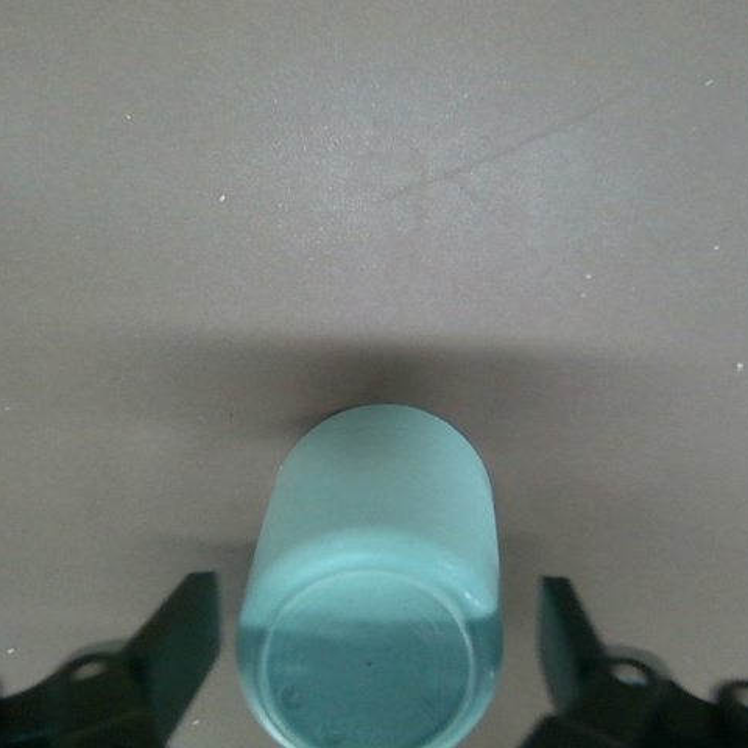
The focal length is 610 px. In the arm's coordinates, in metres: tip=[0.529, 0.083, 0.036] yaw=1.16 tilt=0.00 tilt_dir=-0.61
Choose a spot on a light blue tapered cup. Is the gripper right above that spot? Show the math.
Light blue tapered cup: at (370, 631)
Where the gripper would land: (384, 595)
Gap right in the picture ≈ 0.000 m
Gap up in the picture ≈ 0.015 m (measured parallel to the ground, though from here the point appears below the landing spot)
Picture right, in the arm's axes = (cos(yaw), sin(yaw)) = (cos(1.16), sin(1.16)) = (0.399, 0.917)
Picture up, in the arm's axes = (-sin(yaw), cos(yaw)) = (-0.917, 0.399)
Move = gap right × picture right + gap up × picture up = 0.000 × (0.399, 0.917) + 0.015 × (-0.917, 0.399) = (-0.014, 0.006) m
Target = tip + move = (0.529, 0.083) + (-0.014, 0.006) = (0.515, 0.089) m
Distance to move = √((-0.014)² + 0.006²) = 0.015 m
Lined up (within 0.02 m)? 0.015 < 0.02, so yes
